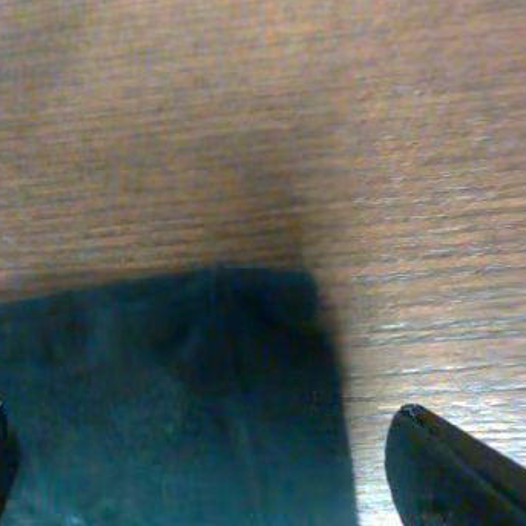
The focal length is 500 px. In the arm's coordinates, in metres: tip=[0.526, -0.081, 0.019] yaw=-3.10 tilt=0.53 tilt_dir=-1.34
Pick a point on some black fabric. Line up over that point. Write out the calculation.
Black fabric: at (164, 379)
Going straight down, the gripper lands at: (210, 402)
Gap right in the image: about -0.011 m
Gap up in the image: about 0.005 m
Image right, in the arm's axes = (cos(yaw), sin(yaw)) = (cos(-3.10), sin(-3.10)) = (-0.999, -0.042)
Image up, in the arm's axes = (-sin(yaw), cos(yaw)) = (0.042, -0.999)
Move = gap right * image right + gap up * image up = -0.011 * (-0.999, -0.042) + 0.005 * (0.042, -0.999) = (0.011, -0.005) m
New position = tip + move = (0.526, -0.081) + (0.011, -0.005) = (0.537, -0.086) m
Length of the move = sqrt(0.011^2 + (-0.005)^2) = 0.012 m
Already lined up (within 0.02 m)? 0.012 < 0.02, so yes
